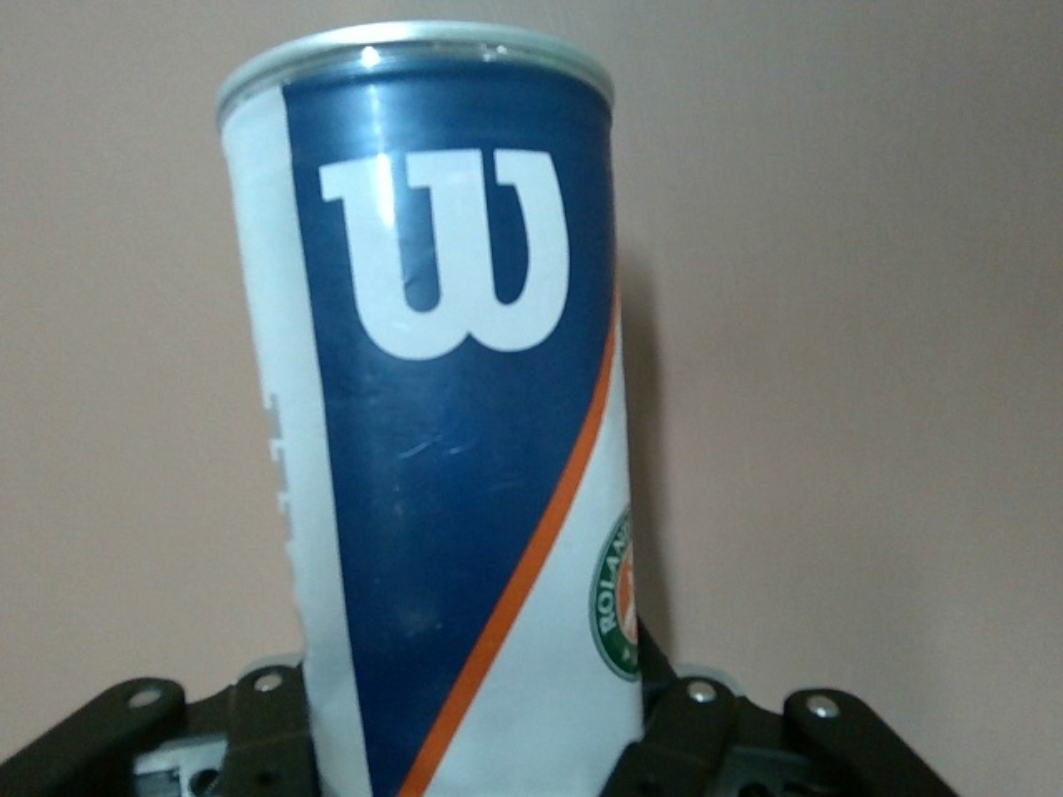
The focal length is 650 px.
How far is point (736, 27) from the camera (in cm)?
19.0
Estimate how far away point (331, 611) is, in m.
0.095
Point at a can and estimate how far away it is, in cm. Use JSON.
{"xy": [422, 173], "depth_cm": 8.7}
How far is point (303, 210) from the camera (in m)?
0.088
